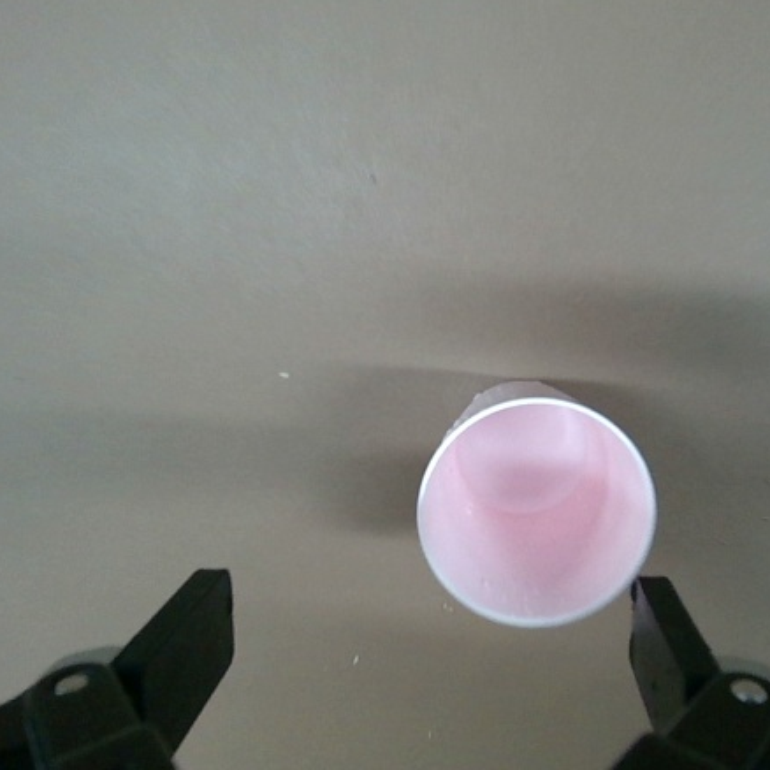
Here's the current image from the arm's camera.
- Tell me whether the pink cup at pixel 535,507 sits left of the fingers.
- nope
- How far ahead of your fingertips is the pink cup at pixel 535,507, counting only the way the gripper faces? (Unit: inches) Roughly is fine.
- Looks like 5 in.
